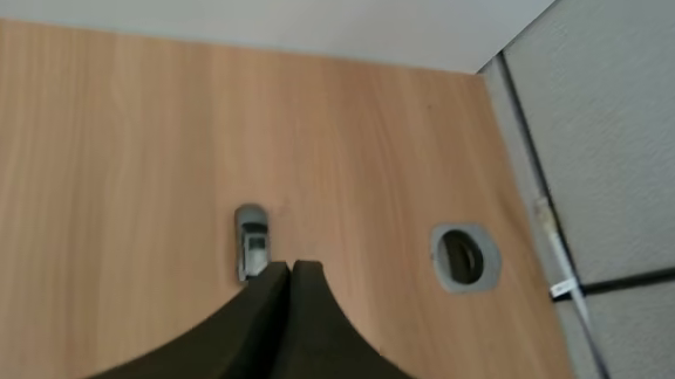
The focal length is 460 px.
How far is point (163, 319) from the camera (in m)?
0.330
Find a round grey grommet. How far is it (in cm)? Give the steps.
Position in the image: (465, 255)
Endpoints: (463, 224), (468, 292)
Apparent size = √((468 - 463)² + (292 - 224)²) = 68 px
Real size ≈ 6.7 cm
Depth = focal length × real size / apparent size = 460 × 6.7 / 68 = 45.3 cm
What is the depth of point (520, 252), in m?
0.482
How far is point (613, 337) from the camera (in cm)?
41.7
